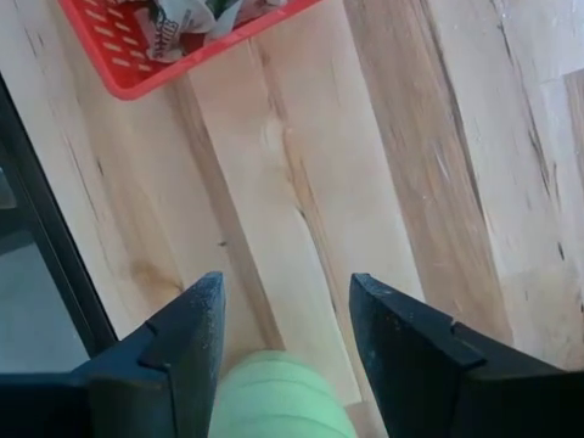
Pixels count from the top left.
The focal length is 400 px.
**Q: in the tool frame, how should the end effector translate to align with the red basket at (104, 22)? [inches] Don't use digits.**
three inches left / three inches up

**How far is it, along the gripper's heading, from the fingertips to the red basket at (104, 22)? [inches] Don't use digits.**
four inches

